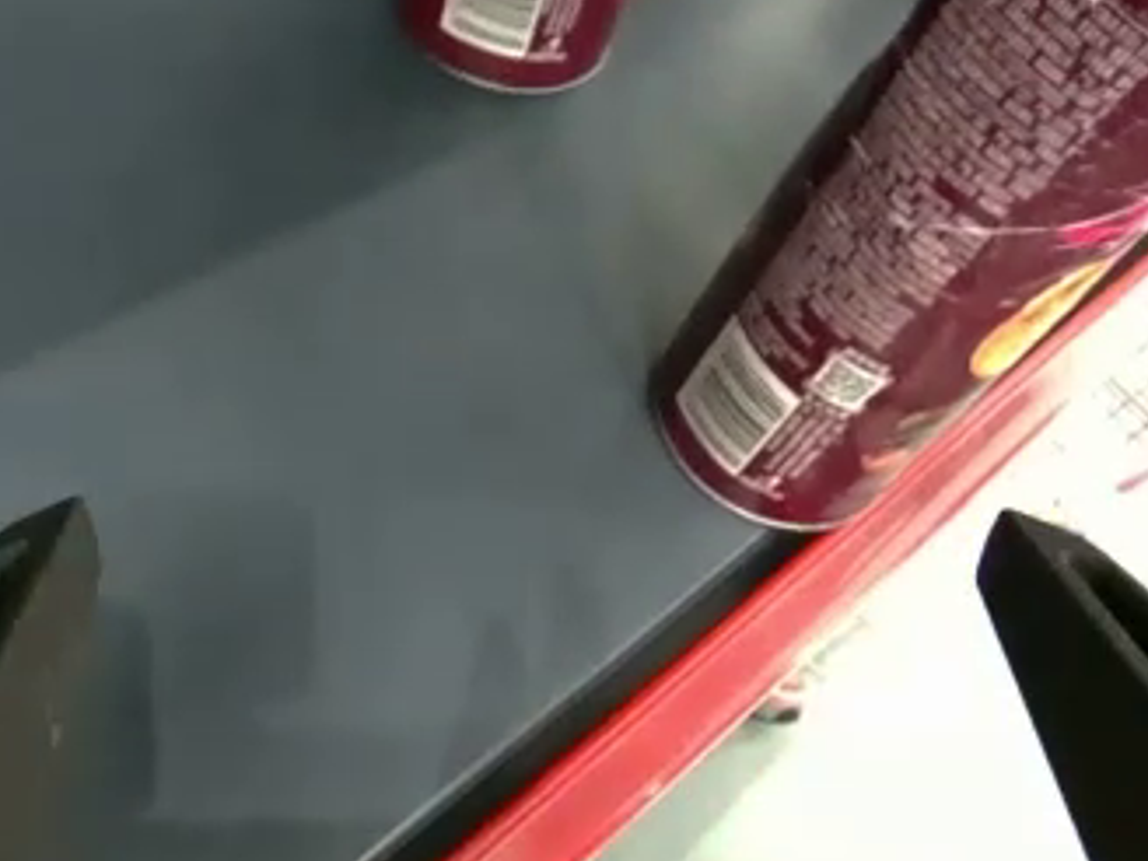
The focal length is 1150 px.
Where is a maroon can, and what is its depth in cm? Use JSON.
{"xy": [1079, 64], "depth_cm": 17.7}
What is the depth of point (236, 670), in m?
0.24
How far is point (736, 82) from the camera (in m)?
0.35
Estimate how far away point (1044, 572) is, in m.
0.12
